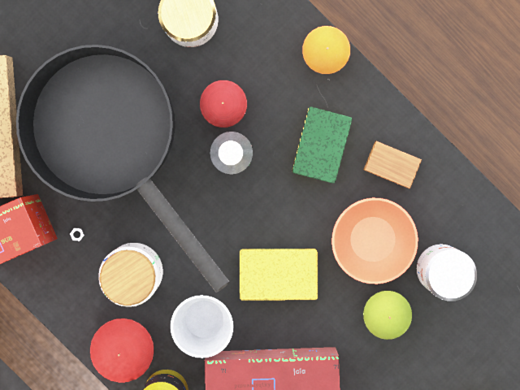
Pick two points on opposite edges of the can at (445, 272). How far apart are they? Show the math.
Real span ≈ 6.4 cm
Edge pixels: (431, 292), (461, 252)
Apparent span = √((461 - 431)² + (292 - 252)²) = 50 px
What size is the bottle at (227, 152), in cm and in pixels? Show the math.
Real span ≈ 5.2 cm
Edge pixels: (210, 152), (252, 152)
Apparent span = 252 - 210 = 42 px
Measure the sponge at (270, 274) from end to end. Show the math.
Real span ≈ 10.2 cm
Edge pixels: (240, 274), (316, 274)
Apparent span = 316 - 240 = 76 px
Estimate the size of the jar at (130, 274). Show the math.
Real span ≈ 7.6 cm
Edge pixels: (109, 253), (151, 295)
Apparent span = √((151 - 109)² + (295 - 253)²) = 59 px
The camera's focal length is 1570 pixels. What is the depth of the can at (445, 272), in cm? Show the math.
Depth = focal length × real span / apparent span = 1570 × 6.4 / 50 = 201.0 cm
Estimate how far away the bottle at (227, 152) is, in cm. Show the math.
Depth = focal length × real span / apparent span = 1570 × 5.2 / 42 = 194.4 cm
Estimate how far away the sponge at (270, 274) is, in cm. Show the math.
Depth = focal length × real span / apparent span = 1570 × 10.2 / 76 = 210.7 cm
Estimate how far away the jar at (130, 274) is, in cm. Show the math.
Depth = focal length × real span / apparent span = 1570 × 7.6 / 59 = 202.2 cm
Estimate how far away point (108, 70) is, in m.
2.11
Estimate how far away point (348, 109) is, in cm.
211.6
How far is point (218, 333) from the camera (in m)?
2.11
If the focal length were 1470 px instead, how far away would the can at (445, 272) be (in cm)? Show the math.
Depth = focal length × real span / apparent span = 1470 × 6.4 / 50 = 188.2 cm
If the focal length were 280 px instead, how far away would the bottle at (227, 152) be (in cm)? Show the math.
Depth = focal length × real span / apparent span = 280 × 5.2 / 42 = 34.7 cm
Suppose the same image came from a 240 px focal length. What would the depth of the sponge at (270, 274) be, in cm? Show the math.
Depth = focal length × real span / apparent span = 240 × 10.2 / 76 = 32.2 cm
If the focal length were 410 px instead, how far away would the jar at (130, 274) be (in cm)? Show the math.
Depth = focal length × real span / apparent span = 410 × 7.6 / 59 = 52.8 cm
